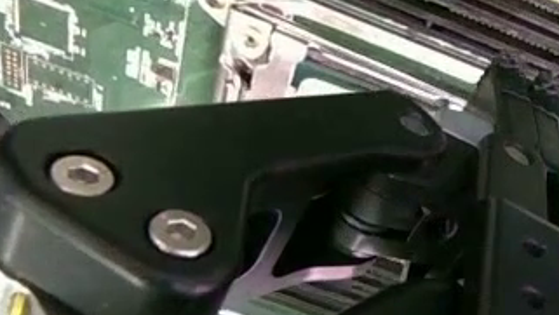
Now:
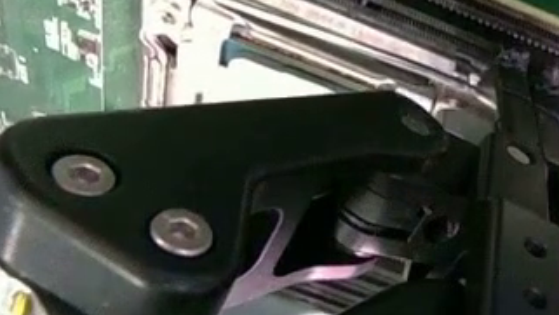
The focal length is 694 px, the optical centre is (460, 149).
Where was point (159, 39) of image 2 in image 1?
[236, 64]
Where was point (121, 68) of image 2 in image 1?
[192, 93]
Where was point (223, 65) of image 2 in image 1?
[294, 86]
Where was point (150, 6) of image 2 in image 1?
[234, 32]
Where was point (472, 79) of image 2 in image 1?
hidden
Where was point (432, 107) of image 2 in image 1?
hidden
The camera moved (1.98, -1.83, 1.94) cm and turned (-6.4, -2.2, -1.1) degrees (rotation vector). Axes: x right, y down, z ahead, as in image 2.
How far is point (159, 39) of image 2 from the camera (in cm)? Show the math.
Same point in image 1: (236, 64)
Lens distortion: small
Corrected for the turn = (236, 64) rotated by (6.4, 2.2, 1.1) degrees = (263, -19)
Parallax in x = 263 − 159 = 104 px
Pixels from centre = 263 − 460 = -197 px
Depth = (focal length × move right − pixels from centre × move ahead) / parallax = (694 × 1.98 − (-197) × 1.94) / 104 = (1374.12 − (-382.18)) / 104 = 1756.3 / 104 = 16.9 cm
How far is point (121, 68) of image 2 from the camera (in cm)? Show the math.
Same point in image 1: (192, 93)
Lens distortion: small
Corrected for the turn = (192, 93) rotated by (6.4, 2.2, 1.1) degrees = (220, 10)
Parallax in x = 220 − 121 = 99 px
Pixels from centre = 220 − 460 = -240 px
Depth = (focal length × move right − pixels from centre × move ahead) / parallax = (694 × 1.98 − (-240) × 1.94) / 99 = (1374.12 − (-465.6)) / 99 = 1839.72 / 99 = 18.6 cm
